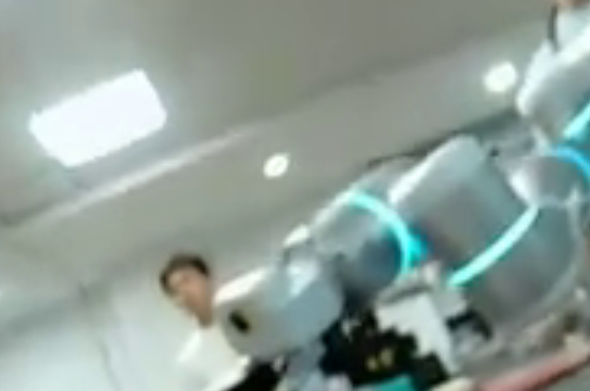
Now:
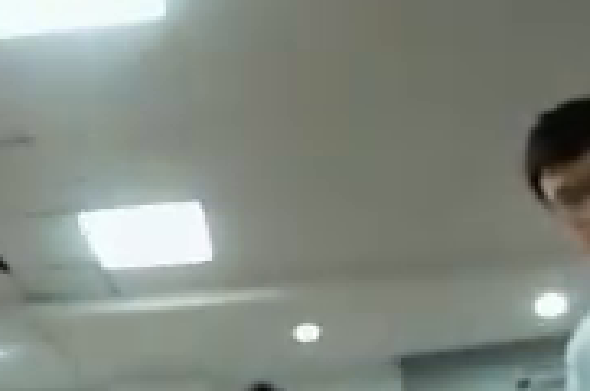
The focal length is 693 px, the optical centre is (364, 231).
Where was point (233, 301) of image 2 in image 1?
[198, 157]
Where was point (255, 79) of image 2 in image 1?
out of view
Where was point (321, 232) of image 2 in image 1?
[262, 65]
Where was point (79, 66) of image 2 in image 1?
out of view
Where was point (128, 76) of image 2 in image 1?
out of view
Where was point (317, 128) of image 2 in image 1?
out of view
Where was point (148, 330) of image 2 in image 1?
[126, 211]
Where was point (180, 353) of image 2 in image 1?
[163, 223]
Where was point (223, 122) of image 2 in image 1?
out of view
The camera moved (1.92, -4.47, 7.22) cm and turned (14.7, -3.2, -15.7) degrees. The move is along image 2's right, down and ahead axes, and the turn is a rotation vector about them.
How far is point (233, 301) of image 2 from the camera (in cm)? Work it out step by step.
In image 1: (198, 157)
Lens distortion: small
With the camera's turn undone = (198, 157) rotated by (-14.7, 3.2, 15.7) degrees = (240, 297)
Shift in x = 240 - 233 = 7 px, too small to triangulate
Depth ≈ 398.0 cm
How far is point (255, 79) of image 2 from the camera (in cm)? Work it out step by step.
In image 1: out of view, so can't triangulate
Depth ≈ 243.0 cm
